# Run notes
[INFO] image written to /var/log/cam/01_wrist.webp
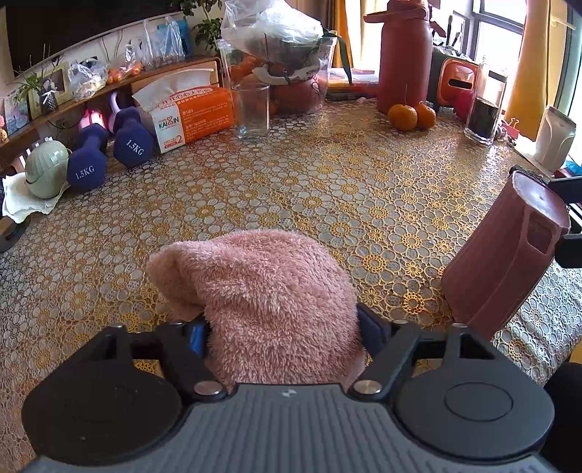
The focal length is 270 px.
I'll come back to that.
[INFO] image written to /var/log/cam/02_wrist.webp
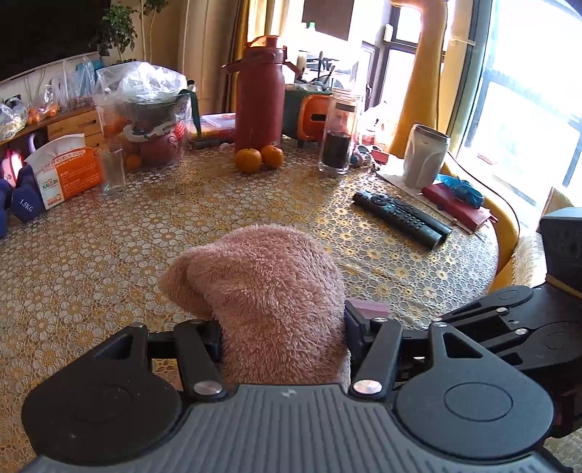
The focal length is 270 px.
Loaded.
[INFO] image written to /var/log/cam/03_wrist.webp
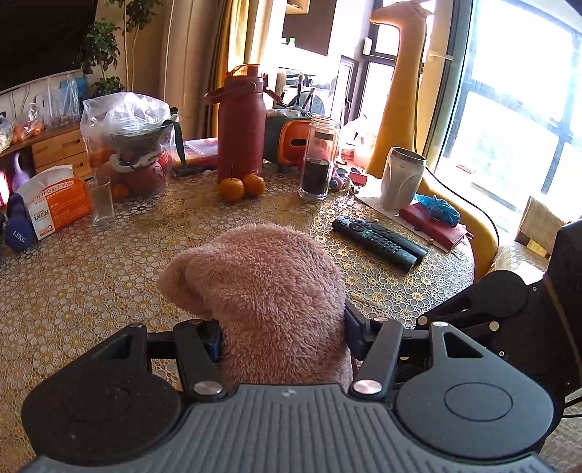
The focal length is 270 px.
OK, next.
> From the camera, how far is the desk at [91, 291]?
~11.2 inches
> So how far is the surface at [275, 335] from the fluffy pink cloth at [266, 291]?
~0.7 inches
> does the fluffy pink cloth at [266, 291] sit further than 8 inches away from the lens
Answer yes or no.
no
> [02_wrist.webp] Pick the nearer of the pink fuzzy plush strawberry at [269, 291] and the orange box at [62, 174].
the pink fuzzy plush strawberry
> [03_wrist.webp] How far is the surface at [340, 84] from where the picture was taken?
~92.9 inches
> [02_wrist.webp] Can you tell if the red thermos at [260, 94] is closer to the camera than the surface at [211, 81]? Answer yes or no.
yes
